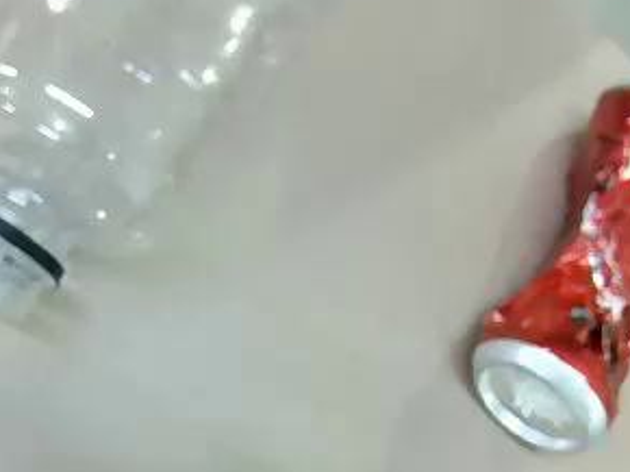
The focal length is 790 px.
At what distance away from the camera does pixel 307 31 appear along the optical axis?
29.3 centimetres

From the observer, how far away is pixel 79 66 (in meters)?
0.264

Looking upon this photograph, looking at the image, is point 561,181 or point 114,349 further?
point 561,181

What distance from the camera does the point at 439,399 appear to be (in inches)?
10.67

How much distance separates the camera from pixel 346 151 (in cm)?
28.4

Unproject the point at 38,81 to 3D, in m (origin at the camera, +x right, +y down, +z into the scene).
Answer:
(-0.093, -0.055, 0.259)

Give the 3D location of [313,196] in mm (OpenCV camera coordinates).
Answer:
(0, -14, 276)

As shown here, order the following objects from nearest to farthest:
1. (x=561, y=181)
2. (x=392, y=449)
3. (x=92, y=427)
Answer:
(x=92, y=427) < (x=392, y=449) < (x=561, y=181)

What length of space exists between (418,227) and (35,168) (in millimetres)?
134

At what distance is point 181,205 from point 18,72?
0.074m

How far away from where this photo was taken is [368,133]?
28.9cm

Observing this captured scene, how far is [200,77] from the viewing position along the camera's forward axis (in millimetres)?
276

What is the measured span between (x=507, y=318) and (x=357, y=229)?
0.196 ft

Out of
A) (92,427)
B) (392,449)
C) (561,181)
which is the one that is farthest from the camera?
(561,181)

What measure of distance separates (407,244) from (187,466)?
0.109 m

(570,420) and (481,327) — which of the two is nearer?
(570,420)

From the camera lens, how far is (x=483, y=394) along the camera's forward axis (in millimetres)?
270

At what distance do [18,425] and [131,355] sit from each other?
4.2cm

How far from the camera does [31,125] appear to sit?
0.834 feet

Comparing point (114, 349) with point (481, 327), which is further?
point (481, 327)

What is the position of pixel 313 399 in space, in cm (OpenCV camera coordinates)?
(0.0, 5.3, 25.8)

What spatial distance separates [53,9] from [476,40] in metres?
0.164

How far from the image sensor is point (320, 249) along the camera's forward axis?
0.892 ft
